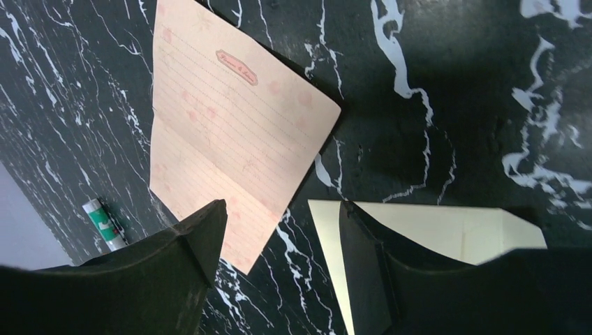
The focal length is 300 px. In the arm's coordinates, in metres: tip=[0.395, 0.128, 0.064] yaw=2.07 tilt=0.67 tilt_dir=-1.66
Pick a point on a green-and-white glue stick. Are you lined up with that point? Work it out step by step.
Green-and-white glue stick: at (93, 209)
Spot straight below the gripper: (326, 165)
Gap right in the image: about -0.340 m
Gap up in the image: about -0.161 m
Image right, in the arm's axes = (cos(yaw), sin(yaw)) = (cos(2.07), sin(2.07)) = (-0.479, 0.878)
Image up, in the arm's axes = (-sin(yaw), cos(yaw)) = (-0.878, -0.479)
Move = gap right * image right + gap up * image up = -0.340 * (-0.479, 0.878) + (-0.161) * (-0.878, -0.479) = (0.304, -0.221) m
Goal = tip + move = (0.395, 0.128) + (0.304, -0.221) = (0.699, -0.093) m
Distance to move = sqrt(0.304^2 + (-0.221)^2) = 0.376 m
Lined up (within 0.02 m)? 0.376 >= 0.02, so no
